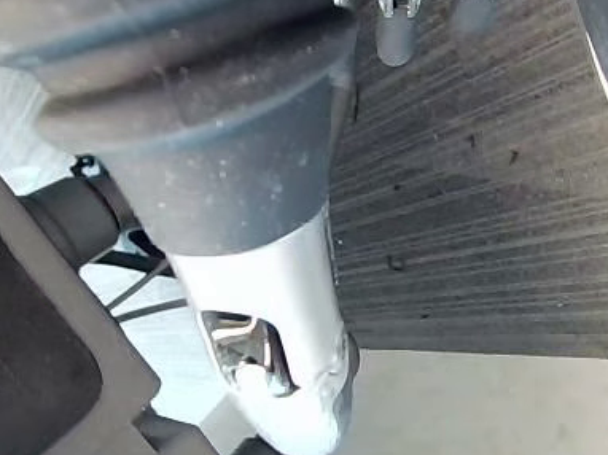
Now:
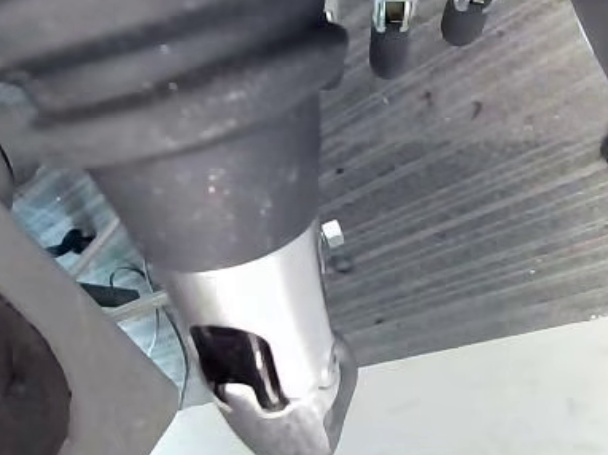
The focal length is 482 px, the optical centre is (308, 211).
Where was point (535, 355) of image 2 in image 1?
[552, 378]
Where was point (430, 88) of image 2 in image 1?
[474, 132]
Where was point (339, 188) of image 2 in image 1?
[396, 201]
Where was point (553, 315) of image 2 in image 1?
[578, 347]
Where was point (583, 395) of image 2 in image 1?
[575, 424]
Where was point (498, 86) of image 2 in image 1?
[534, 140]
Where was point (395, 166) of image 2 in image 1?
[441, 192]
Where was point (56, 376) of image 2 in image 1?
[94, 374]
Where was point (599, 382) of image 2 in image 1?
[594, 417]
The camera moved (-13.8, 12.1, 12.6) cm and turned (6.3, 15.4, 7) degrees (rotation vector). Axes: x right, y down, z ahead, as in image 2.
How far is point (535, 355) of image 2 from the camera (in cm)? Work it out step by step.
Same point in image 1: (552, 378)
Lens distortion: small
Without the rotation = (552, 378) rotated by (-6.3, -15.4, -7) degrees = (432, 398)
Shift in x = 432 - 535 = -103 px
Pixels from centre = 432 - 308 = 124 px
Depth = (focal length × move right - pixels from centre × move ahead) / shift = (482 × (-13.8) - 124 × 12.6) / (-103) = (-6651.6 - 1562.4) / (-103) = -8214 / (-103) = 79.7 cm
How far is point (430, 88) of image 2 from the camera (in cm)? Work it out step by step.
Same point in image 1: (474, 132)
Lens distortion: small
Without the rotation = (474, 132) rotated by (-6.3, -15.4, -7) degrees = (330, 178)
Shift in x = 330 - 430 = -100 px
Pixels from centre = 330 - 308 = 22 px
Depth = (focal length × move right - pixels from centre × move ahead) / shift = (482 × (-13.8) - 22 × 12.6) / (-100) = (-6651.6 - 277.2) / (-100) = -6928.8 / (-100) = 69.3 cm
